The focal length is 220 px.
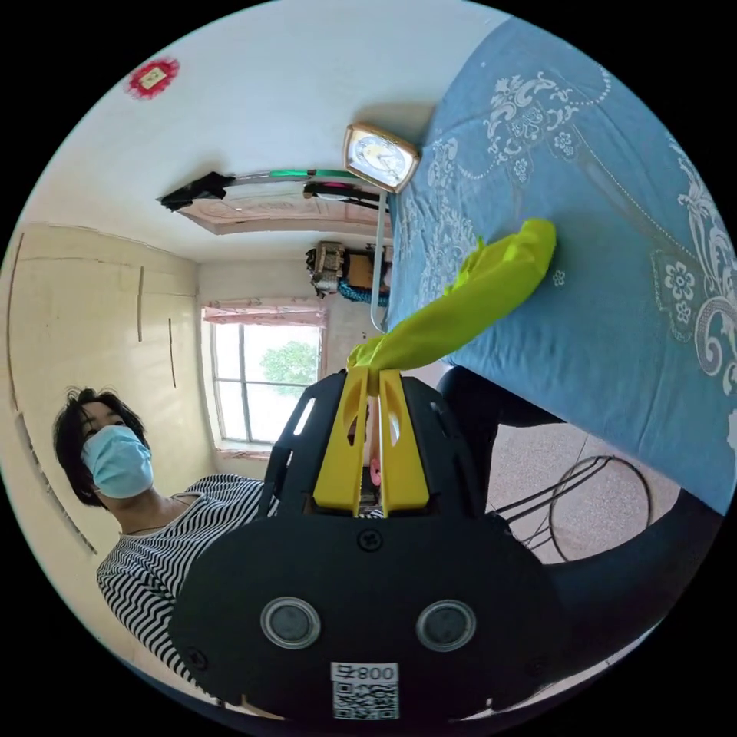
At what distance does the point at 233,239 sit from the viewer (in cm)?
321.5

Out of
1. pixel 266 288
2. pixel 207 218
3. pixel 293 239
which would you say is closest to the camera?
pixel 207 218

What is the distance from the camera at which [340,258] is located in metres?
3.624

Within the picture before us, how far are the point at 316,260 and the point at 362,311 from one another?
185.5 centimetres

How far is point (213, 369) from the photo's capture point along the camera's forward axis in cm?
526.3

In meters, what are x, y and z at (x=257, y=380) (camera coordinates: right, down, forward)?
(-3.166, 0.145, 5.561)

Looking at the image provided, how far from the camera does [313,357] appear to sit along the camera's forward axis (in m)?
5.531

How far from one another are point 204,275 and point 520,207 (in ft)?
21.537

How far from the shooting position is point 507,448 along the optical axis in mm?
1461

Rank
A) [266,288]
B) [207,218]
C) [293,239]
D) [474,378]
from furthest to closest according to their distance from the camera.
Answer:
[266,288]
[293,239]
[207,218]
[474,378]

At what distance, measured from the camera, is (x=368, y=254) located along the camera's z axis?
12.832ft

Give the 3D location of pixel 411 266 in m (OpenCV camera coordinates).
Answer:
(0.282, -0.761, 1.381)

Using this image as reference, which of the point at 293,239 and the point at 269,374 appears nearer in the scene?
the point at 293,239

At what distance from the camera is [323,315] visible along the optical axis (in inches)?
198.31

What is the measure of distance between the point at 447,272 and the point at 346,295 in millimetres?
4090

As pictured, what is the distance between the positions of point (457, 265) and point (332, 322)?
4.662m

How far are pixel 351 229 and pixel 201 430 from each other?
644.3 cm

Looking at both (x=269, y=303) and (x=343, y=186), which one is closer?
(x=343, y=186)

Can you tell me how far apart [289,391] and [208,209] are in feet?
15.451

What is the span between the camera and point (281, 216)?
8.965ft

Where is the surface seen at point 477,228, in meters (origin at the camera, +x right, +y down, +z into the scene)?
(0.385, -0.526, 0.613)

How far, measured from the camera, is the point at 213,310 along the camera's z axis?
4612 mm

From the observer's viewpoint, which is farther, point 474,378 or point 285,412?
point 285,412
